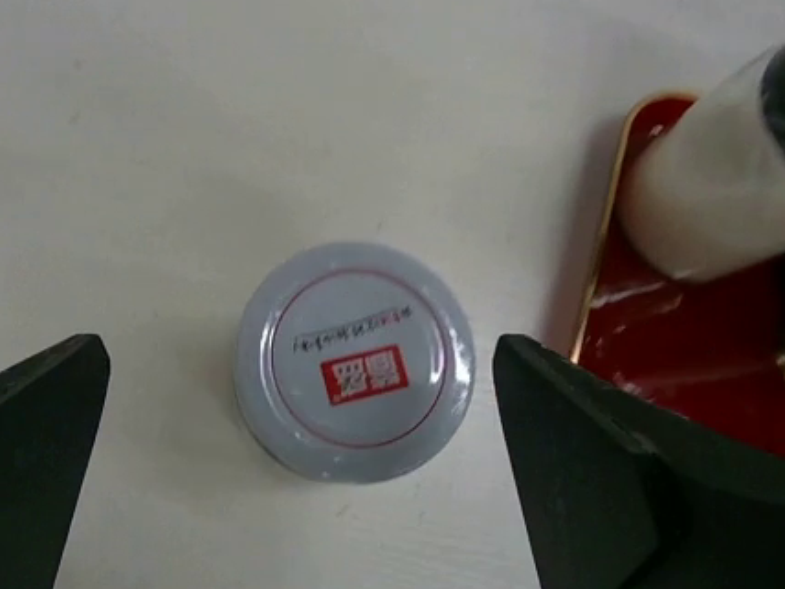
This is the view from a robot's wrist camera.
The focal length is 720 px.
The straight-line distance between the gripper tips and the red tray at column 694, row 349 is 21.4 centimetres.
